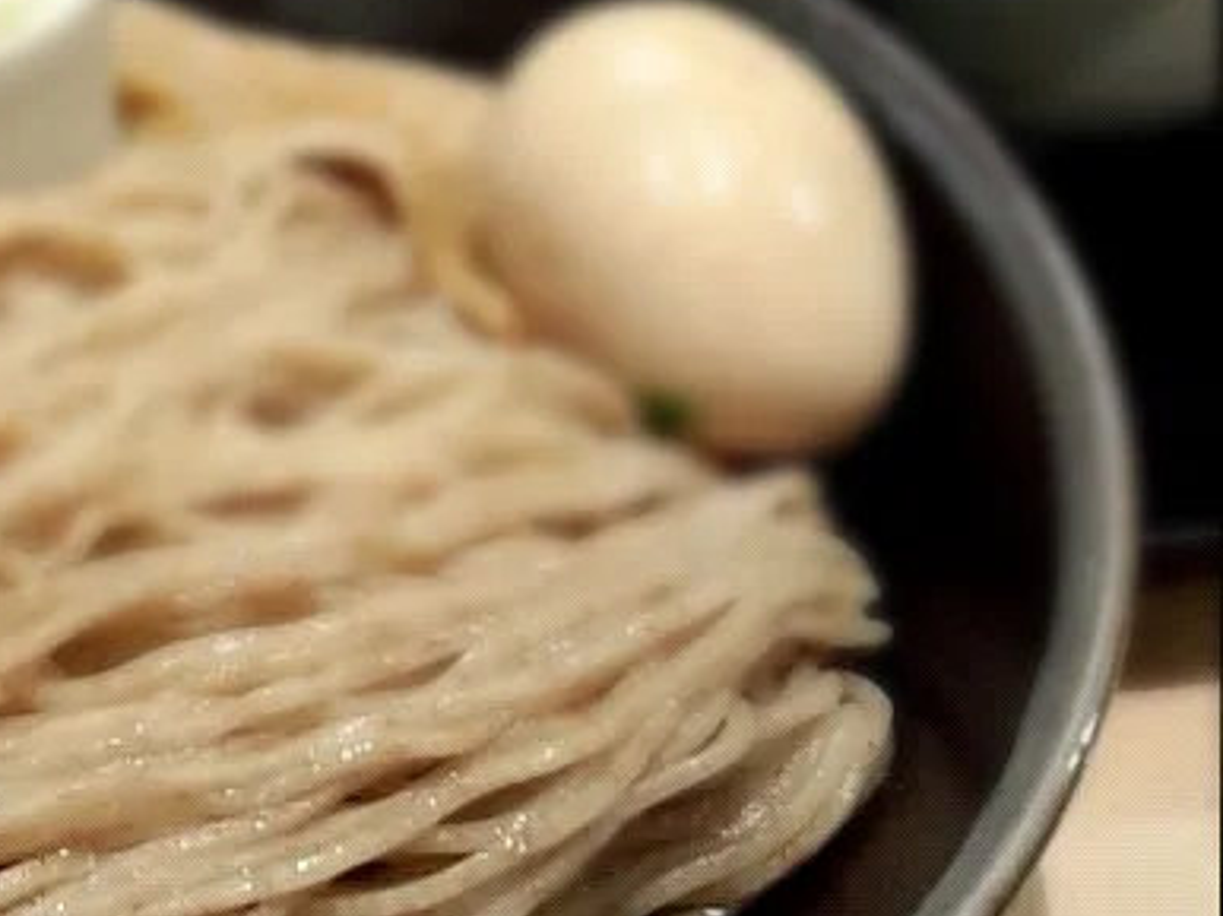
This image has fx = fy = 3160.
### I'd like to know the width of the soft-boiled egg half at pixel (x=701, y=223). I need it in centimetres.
3.8 cm

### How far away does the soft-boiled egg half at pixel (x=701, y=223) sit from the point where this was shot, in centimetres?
32.3 cm

